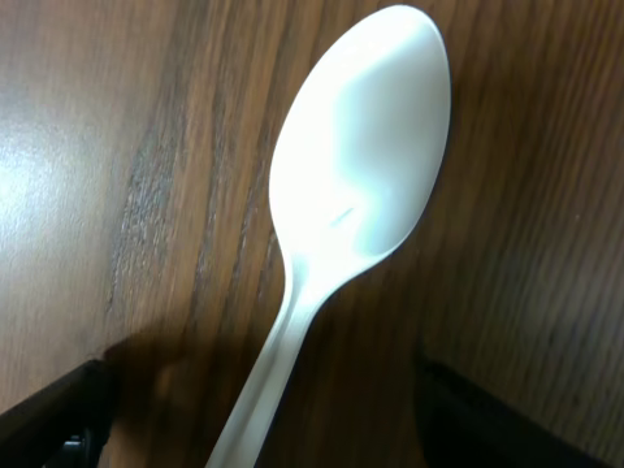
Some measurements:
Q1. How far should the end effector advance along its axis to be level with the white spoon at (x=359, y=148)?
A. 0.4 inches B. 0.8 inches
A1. B.

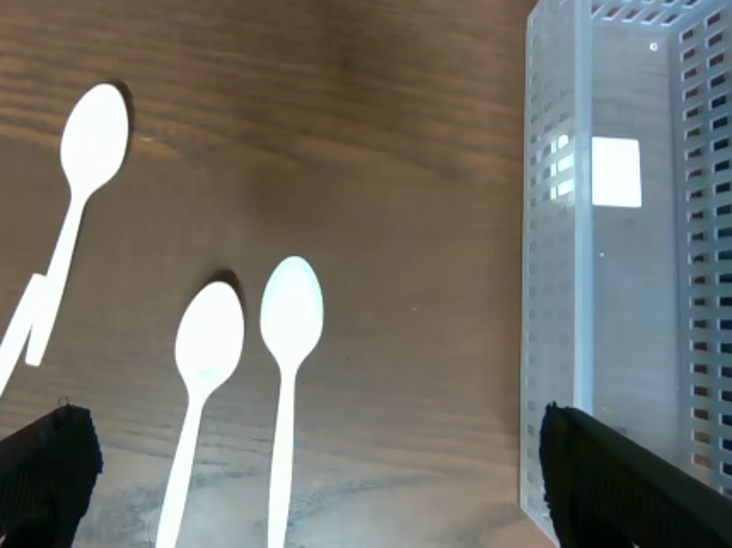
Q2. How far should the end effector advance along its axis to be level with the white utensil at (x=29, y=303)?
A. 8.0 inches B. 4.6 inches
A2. A.

